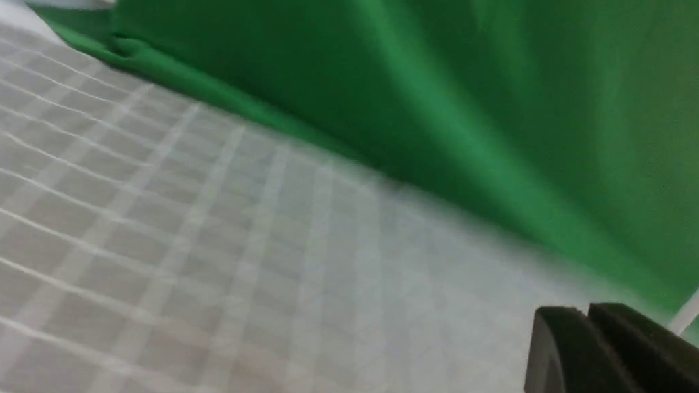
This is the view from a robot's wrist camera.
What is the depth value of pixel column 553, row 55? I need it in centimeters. 55.2
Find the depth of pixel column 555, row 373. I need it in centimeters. 10.0
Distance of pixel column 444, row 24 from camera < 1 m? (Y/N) Y
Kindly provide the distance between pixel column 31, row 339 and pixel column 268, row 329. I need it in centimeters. 13.7
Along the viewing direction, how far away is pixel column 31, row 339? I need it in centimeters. 30.0
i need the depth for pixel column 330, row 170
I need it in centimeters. 64.2
